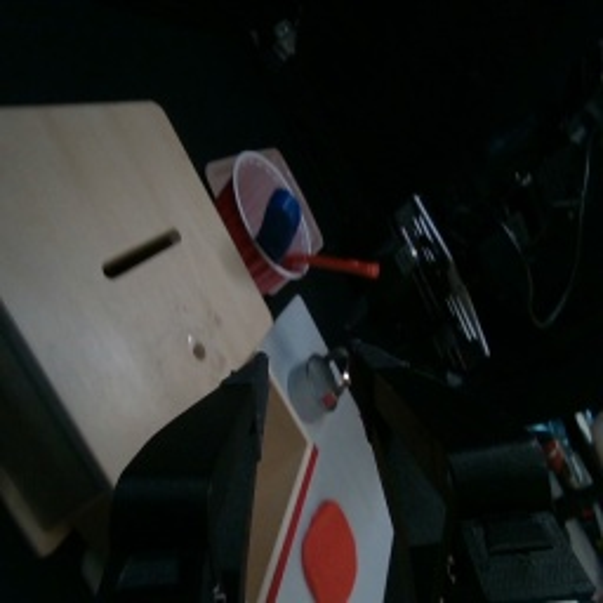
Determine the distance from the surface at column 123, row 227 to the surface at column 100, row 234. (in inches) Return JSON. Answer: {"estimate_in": 0.6}
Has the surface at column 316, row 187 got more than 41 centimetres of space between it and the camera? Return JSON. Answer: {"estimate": true}
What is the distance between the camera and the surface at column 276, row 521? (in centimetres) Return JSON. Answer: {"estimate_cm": 25.0}
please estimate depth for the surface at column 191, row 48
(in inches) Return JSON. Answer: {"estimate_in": 21.3}
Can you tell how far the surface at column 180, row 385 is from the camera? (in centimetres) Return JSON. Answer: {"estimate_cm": 19.7}
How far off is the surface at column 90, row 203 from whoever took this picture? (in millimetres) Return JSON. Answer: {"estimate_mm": 192}
